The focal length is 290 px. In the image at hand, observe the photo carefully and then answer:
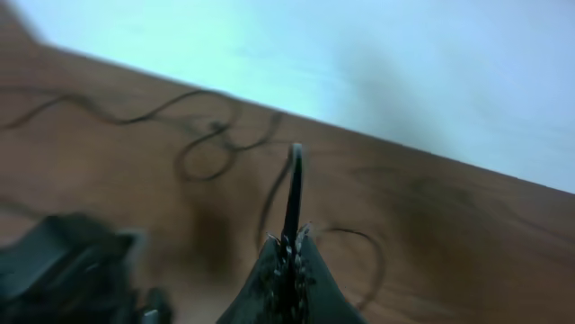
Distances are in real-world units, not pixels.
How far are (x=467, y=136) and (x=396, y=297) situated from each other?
33.3 cm

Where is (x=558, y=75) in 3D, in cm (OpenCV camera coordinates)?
(39.4, -12.3, 41.6)

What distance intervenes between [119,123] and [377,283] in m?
0.657

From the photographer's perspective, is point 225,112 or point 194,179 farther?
point 225,112

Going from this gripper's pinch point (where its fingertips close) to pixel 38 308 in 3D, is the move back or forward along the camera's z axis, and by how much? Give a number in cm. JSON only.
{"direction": "forward", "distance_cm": 11.2}

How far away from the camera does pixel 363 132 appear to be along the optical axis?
660mm

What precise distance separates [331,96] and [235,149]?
0.235 metres

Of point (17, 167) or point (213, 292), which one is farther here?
point (17, 167)

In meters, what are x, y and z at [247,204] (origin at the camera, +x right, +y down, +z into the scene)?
(-0.074, 0.088, 0.581)

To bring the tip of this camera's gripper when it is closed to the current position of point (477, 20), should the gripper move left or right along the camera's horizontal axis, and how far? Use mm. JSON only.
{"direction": "right", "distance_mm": 263}

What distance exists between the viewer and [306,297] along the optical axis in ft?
0.211

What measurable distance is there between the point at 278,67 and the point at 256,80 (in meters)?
0.072

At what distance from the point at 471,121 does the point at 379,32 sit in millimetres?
246

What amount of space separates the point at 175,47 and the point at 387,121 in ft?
1.583

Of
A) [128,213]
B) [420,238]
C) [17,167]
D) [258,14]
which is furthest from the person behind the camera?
[17,167]

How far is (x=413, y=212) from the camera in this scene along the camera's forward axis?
56.6 cm

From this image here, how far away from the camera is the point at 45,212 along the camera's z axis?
0.579 metres

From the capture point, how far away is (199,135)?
0.670 m

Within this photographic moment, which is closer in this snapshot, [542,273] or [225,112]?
[542,273]

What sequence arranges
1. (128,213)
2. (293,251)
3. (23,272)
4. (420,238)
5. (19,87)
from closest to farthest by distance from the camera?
(293,251) < (23,272) < (420,238) < (128,213) < (19,87)

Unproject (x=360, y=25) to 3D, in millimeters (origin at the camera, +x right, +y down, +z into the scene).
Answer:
(119, -211, 454)

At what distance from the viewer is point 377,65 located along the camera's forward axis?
0.502 metres

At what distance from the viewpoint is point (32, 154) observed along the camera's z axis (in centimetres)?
65.0

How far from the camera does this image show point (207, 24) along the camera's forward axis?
55.3 cm

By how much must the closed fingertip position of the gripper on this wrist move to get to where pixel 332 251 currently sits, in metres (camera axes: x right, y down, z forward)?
(0.088, 0.131, 0.437)

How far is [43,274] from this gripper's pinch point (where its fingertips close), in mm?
210

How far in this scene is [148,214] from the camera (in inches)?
22.58
